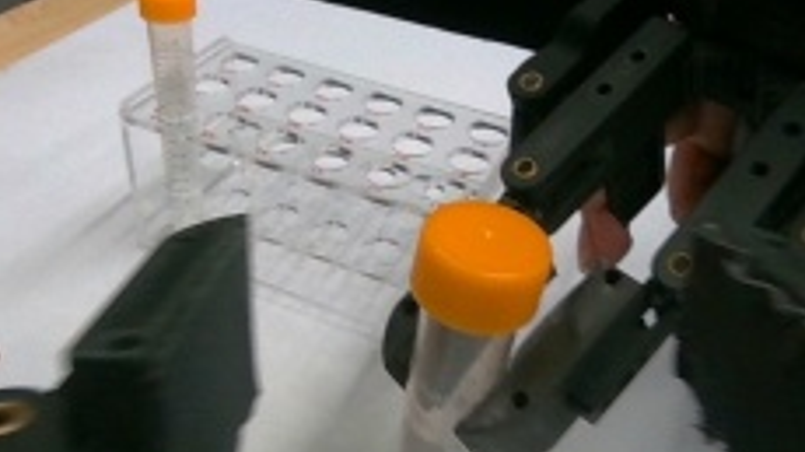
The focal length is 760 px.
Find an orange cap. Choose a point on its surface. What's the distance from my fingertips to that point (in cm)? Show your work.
Where the fingertips would meet: pixel (463, 296), depth ≈ 11.4 cm
Orange cap: pixel (484, 257), depth ≈ 11.3 cm
Forward = object depth - fingertip depth = 11.3 - 11.4 = -0.1 cm
Right of the fingertips ≈ 0.3 cm
Down from the fingertips ≈ -0.6 cm
Straight-line distance = sqrt(forward^2 + right^2 + down^2) = sqrt((-0.1)^2 + 0.3^2 + (-0.6)^2) = 0.7 cm
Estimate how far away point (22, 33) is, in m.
0.549
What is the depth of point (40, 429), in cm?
6.6
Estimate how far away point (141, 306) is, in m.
0.076
